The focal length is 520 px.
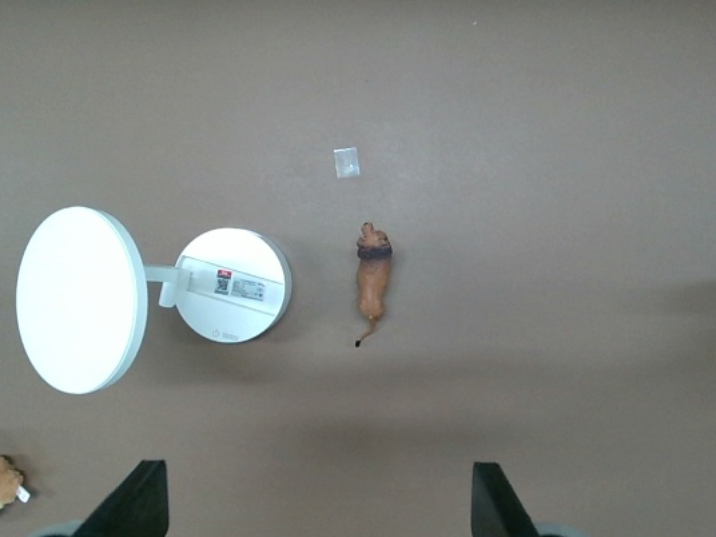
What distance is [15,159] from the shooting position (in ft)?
1.861

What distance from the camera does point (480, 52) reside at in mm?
535

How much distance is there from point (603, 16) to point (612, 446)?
17.48 inches

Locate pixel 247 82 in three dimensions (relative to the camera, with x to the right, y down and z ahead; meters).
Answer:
(-0.117, -0.197, 0.550)

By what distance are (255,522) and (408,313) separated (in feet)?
0.946

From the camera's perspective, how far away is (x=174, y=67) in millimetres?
554

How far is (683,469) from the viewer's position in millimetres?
537

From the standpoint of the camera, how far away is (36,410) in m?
0.576

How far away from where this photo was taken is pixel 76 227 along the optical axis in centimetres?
31.9

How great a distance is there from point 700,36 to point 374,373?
18.73 inches

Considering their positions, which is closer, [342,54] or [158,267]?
[158,267]

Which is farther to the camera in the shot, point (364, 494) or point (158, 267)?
point (364, 494)

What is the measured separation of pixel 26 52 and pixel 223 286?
342 millimetres

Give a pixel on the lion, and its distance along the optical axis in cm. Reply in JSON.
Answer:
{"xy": [374, 285], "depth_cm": 49.5}

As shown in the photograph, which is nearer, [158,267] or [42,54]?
[158,267]

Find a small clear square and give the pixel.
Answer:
(346, 162)

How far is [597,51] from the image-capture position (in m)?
0.529

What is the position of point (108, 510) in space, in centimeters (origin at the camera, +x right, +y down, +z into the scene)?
(-5.8, 5.6, 11.8)

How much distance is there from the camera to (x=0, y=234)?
0.571 m
